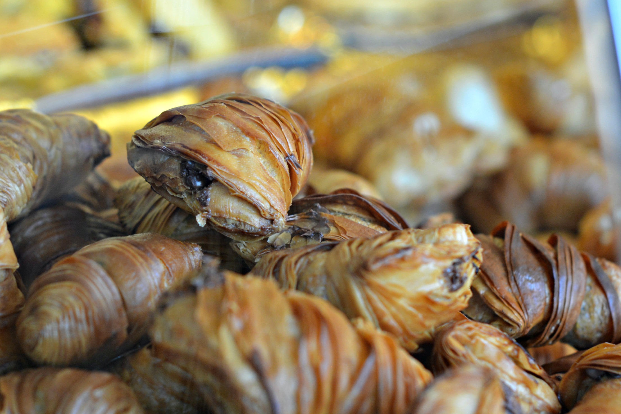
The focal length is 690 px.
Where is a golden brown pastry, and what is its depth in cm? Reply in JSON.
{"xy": [413, 129], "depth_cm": 35.1}
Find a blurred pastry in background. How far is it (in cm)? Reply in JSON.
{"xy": [539, 188], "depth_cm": 35.1}
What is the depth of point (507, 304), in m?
0.199
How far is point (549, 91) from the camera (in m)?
0.395
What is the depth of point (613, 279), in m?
0.215
